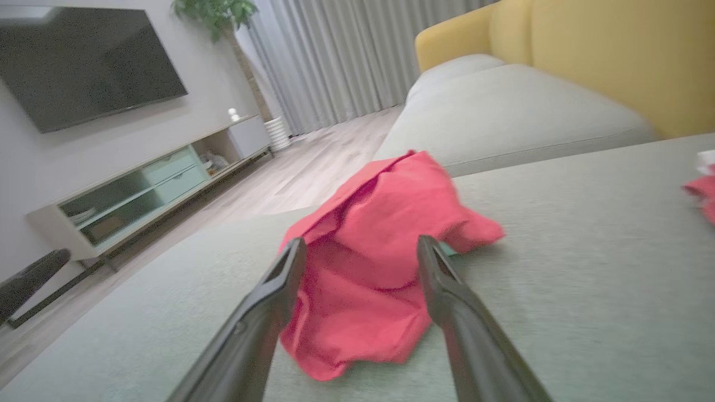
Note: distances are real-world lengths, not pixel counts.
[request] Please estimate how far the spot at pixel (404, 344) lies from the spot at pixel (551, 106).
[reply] 63.4 cm
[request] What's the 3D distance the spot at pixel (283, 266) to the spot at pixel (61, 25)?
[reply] 276.0 cm
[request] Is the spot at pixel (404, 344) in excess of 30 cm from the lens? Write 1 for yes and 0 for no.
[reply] 0
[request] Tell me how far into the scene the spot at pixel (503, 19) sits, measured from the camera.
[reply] 160.3 cm
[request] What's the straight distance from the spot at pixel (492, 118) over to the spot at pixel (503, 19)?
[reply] 152.0 cm
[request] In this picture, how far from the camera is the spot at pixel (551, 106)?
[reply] 56.9 cm
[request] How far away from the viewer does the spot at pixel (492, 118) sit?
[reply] 60.1 cm
